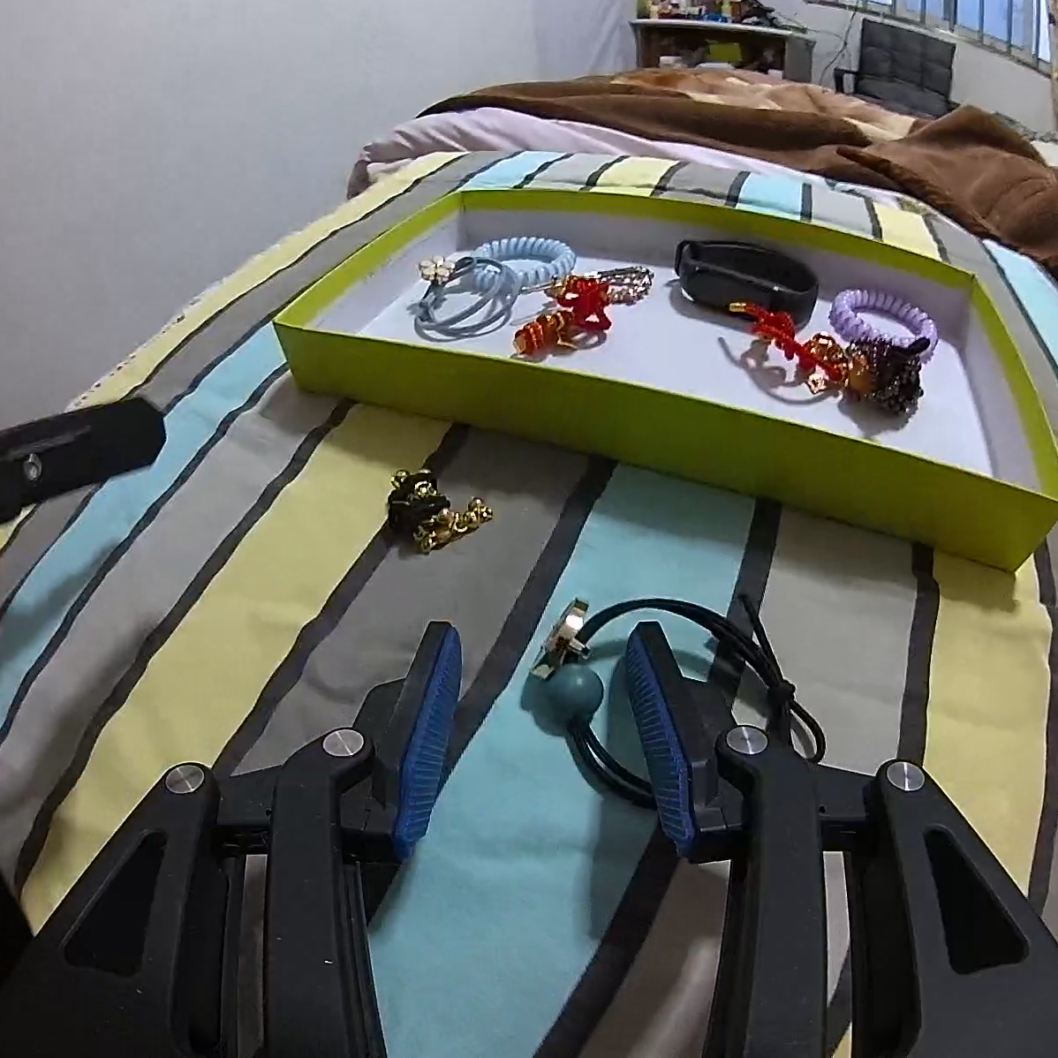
If the arm swaps the places of the teal bead located at (575, 689) and the green-rimmed box lid, which way does the teal bead located at (575, 689) travel in the image, right or left?

right

If a robot misplaced the teal bead located at (575, 689) onto the green-rimmed box lid's location, which direction in the image fixes it, left or right?

left

If a horizontal line swept down the image from its top edge, which would it touch first, the green-rimmed box lid or the teal bead located at (575, 689)?

the green-rimmed box lid

